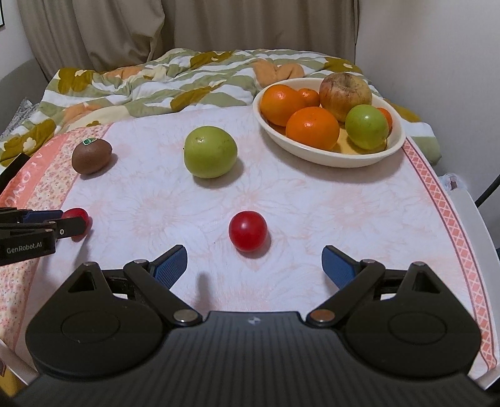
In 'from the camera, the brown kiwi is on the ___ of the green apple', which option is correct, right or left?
left
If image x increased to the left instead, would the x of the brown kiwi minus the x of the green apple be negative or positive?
positive
